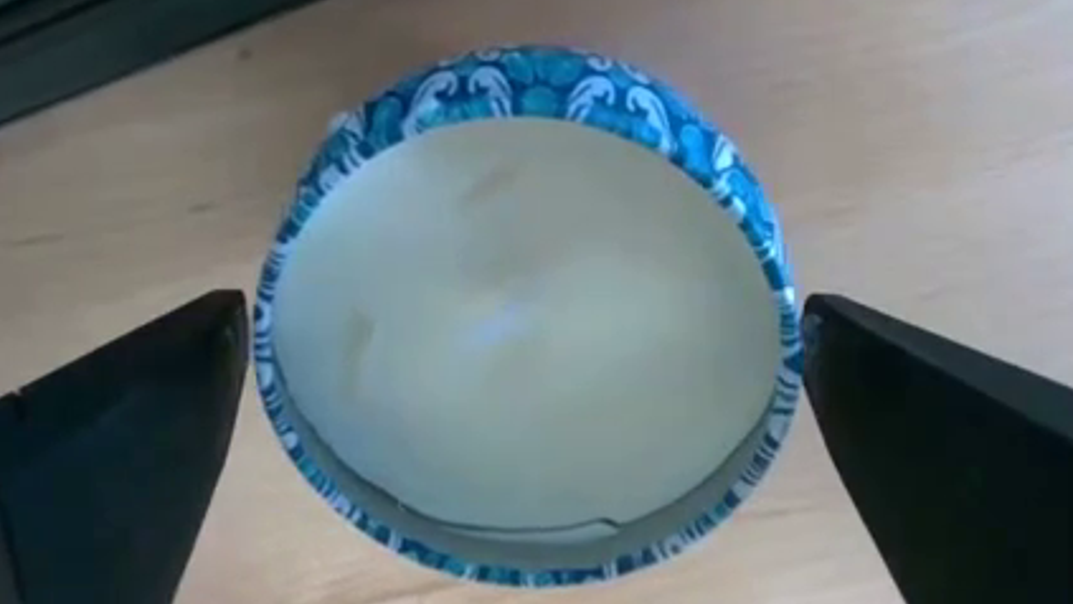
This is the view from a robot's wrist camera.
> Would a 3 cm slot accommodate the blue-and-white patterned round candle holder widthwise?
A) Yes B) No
B)
